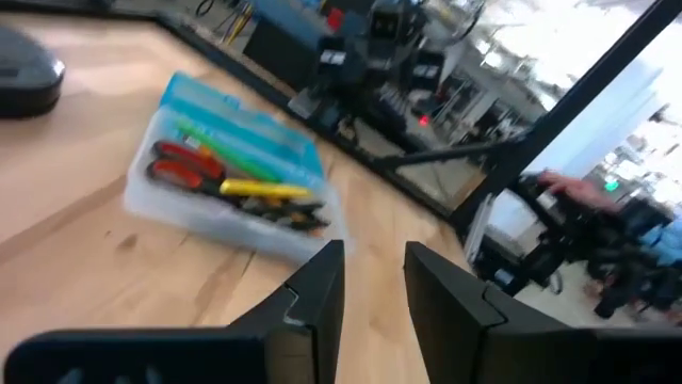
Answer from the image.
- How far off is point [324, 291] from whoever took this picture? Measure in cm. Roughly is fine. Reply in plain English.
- About 7 centimeters.
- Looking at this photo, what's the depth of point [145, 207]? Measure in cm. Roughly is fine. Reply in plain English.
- Somewhere near 28 centimeters.
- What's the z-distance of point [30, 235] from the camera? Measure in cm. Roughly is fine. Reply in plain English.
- It's 22 centimeters away.
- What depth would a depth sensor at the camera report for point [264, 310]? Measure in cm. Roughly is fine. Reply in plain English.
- About 6 centimeters from the camera.
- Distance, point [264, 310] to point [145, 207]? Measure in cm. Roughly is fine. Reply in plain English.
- About 27 centimeters, straight-line.
